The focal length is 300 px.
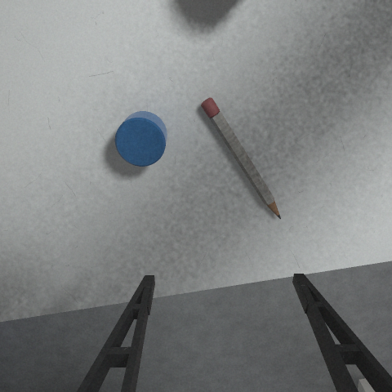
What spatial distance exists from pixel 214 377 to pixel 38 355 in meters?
0.772

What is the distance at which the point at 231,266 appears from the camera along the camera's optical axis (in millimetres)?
272

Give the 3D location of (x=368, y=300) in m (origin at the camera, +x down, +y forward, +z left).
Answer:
(0.419, 1.185, -0.690)

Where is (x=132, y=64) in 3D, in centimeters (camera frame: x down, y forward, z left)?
(-8.7, 19.5, 4.2)

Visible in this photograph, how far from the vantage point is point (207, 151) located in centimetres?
22.3

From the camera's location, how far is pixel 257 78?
20.2 centimetres

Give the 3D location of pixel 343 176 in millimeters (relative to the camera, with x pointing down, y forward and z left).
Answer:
(-15, 237, -118)

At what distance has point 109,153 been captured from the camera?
0.221 m

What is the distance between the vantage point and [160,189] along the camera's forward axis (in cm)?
23.5

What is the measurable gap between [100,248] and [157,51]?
0.165m

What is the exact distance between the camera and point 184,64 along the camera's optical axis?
0.196 meters

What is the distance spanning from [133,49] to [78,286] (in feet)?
0.687

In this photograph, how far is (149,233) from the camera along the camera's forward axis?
0.253 m

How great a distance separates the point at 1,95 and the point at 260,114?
17.7cm

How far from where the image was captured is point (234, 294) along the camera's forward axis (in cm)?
114.4

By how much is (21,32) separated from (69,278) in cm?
19.7

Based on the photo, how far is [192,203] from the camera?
242 millimetres
